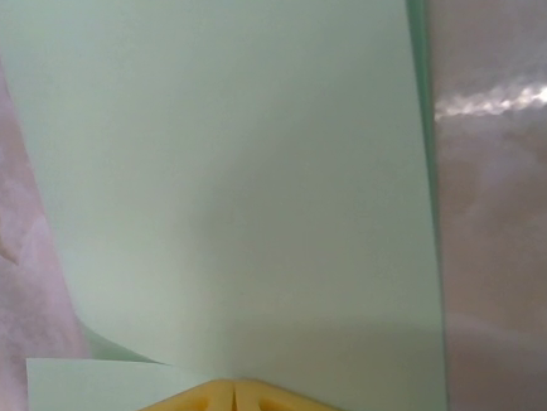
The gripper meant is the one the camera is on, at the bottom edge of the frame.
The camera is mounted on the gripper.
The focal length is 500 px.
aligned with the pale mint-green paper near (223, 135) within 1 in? no
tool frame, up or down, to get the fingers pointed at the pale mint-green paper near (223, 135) It's up in the gripper's frame.
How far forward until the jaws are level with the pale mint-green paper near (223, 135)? Looks like 0.8 cm.
